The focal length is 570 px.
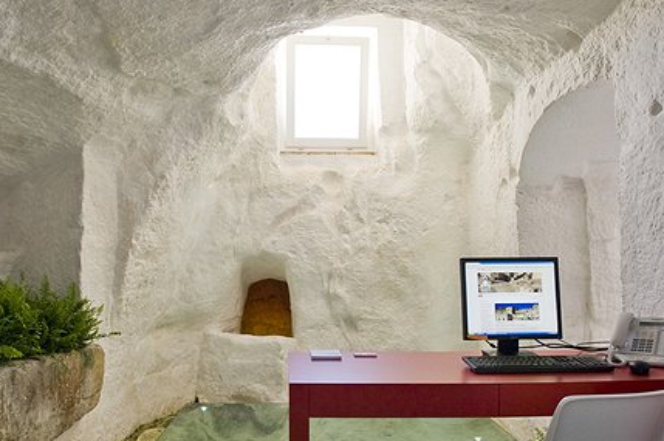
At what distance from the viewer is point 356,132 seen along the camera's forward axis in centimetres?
671

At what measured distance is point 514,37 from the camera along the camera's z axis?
4.00 m

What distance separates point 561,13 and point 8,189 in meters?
3.94

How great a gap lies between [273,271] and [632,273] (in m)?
4.16

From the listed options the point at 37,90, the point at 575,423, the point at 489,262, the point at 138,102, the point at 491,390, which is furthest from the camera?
the point at 138,102

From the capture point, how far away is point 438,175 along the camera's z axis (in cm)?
613

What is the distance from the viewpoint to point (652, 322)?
260 centimetres

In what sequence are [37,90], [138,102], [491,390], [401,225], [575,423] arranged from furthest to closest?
1. [401,225]
2. [138,102]
3. [37,90]
4. [491,390]
5. [575,423]

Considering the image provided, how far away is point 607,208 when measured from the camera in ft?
15.9

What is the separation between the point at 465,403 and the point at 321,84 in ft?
17.0

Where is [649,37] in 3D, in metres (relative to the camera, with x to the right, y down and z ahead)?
(1.53, -0.87, 3.02)

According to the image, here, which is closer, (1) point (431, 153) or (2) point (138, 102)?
(2) point (138, 102)

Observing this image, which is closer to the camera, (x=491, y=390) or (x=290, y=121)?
(x=491, y=390)

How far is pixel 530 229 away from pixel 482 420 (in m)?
1.81

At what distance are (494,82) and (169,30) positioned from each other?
2641 mm

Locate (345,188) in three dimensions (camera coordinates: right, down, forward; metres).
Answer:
(0.13, -0.33, 6.26)

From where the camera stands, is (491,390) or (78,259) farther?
(78,259)

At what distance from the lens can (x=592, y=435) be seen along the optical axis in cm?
180

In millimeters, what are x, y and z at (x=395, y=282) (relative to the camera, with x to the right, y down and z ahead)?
(657, 665, 6073)

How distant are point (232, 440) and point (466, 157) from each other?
3.65m

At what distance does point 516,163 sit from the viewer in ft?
15.5

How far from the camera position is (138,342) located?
4932 mm

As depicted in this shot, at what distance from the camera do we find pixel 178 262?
549cm
